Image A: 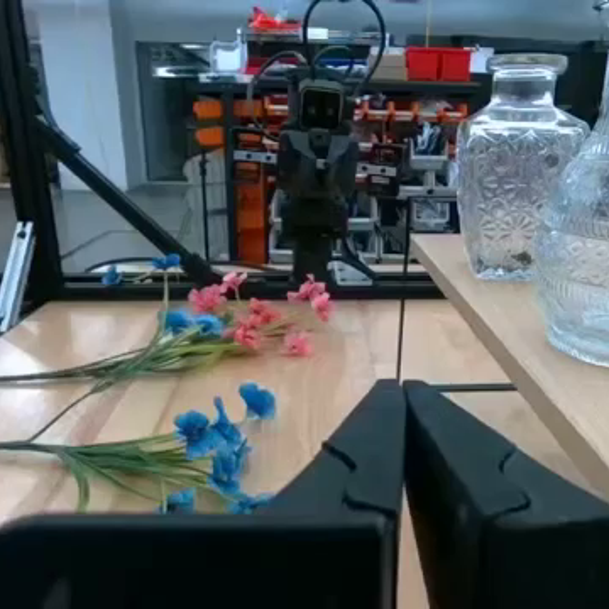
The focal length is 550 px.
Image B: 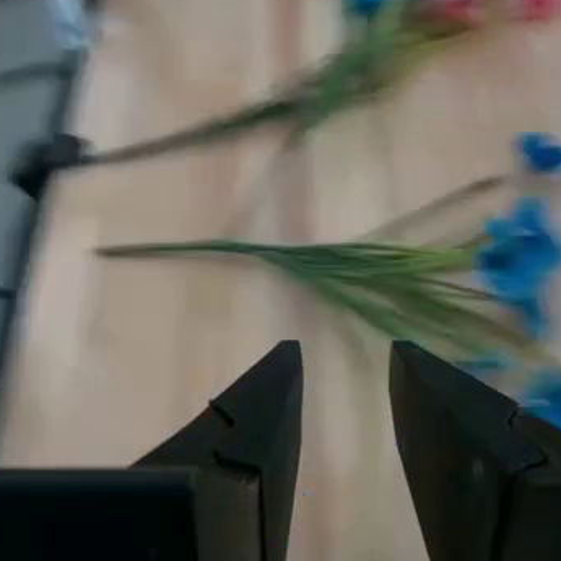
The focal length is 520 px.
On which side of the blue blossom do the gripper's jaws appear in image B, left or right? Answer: left
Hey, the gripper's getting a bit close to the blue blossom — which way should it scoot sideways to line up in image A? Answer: left
